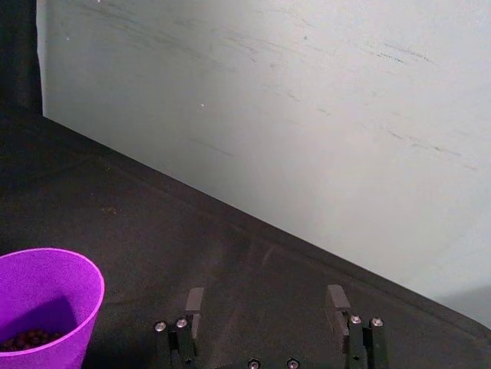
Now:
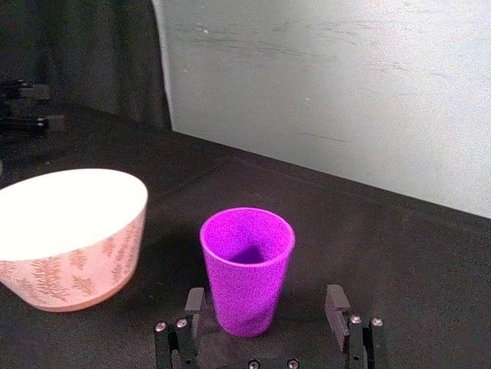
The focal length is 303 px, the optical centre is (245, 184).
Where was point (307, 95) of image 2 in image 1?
[202, 101]
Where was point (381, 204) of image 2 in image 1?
[248, 233]
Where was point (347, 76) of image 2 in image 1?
[244, 91]
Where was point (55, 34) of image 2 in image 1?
out of view
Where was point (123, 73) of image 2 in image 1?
out of view
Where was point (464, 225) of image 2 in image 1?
[319, 263]
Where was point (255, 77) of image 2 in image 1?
[150, 68]
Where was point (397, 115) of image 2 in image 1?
[284, 140]
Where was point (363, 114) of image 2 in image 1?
[253, 132]
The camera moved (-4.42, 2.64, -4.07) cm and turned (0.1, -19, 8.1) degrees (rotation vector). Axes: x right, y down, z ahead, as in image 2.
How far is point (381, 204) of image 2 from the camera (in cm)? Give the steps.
In image 1: (248, 233)
Lens distortion: small
Corrected for the turn = (248, 233) rotated by (-0.1, 19, -8.1) degrees = (360, 228)
Parallax in y = 228 - 204 = 24 px
Pixels from centre = 228 - 184 = 44 px
Depth = (focal length × move down - pixels from centre × move ahead) / parallax = (303 × 2.64 - 44 × (-4.07)) / 24 = (799.92 - (-179.08)) / 24 = 979 / 24 = 40.8 cm
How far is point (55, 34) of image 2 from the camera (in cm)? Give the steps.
In image 1: out of view, so can't triangulate
Depth ≈ 75.7 cm
